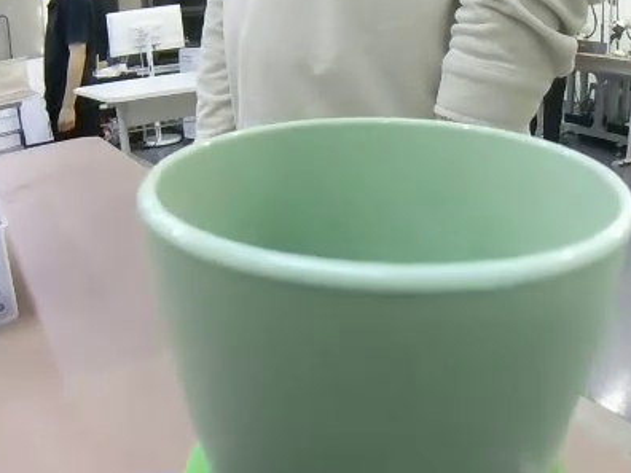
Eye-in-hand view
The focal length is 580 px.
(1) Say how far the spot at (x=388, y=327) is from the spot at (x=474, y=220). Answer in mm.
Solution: approximately 65mm
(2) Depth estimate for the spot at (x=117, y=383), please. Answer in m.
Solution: approximately 0.307m
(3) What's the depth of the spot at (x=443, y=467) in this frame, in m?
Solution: approximately 0.071m
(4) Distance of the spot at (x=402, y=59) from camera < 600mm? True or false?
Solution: true
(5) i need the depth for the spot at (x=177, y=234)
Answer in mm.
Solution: approximately 67mm
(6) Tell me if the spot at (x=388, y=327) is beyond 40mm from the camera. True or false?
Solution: true
